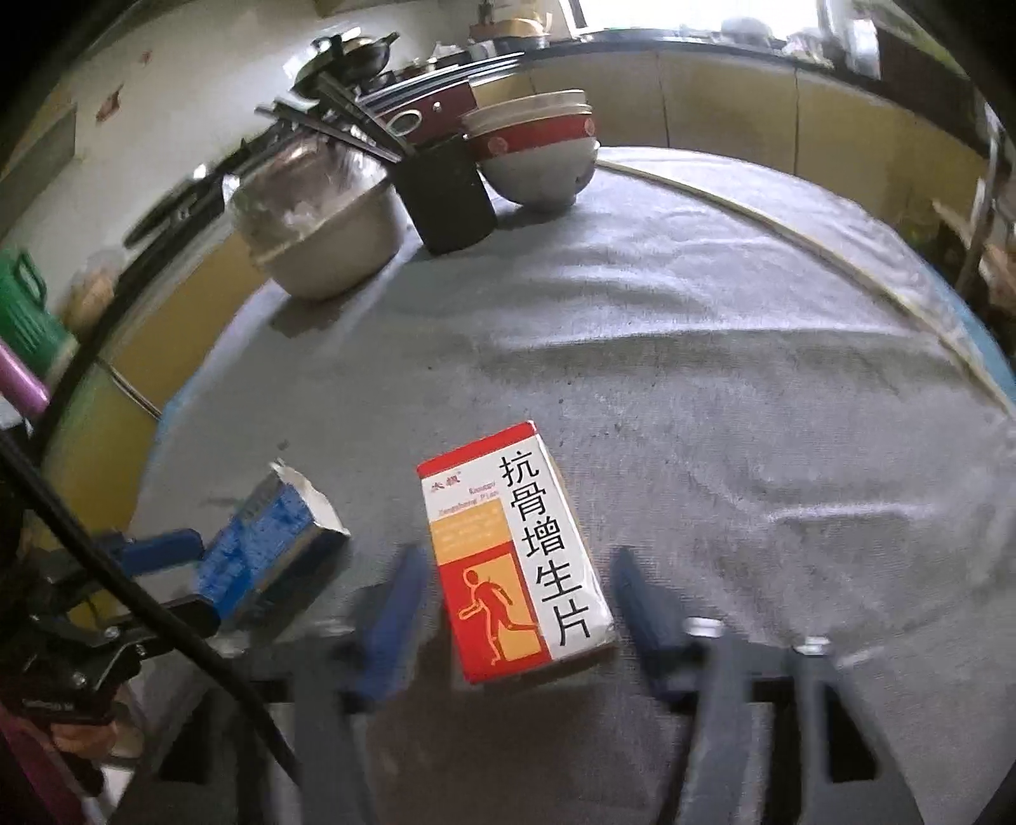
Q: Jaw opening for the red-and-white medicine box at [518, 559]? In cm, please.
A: I'd estimate 4.6 centimeters.
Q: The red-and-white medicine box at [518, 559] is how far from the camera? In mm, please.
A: It's about 115 millimeters away.
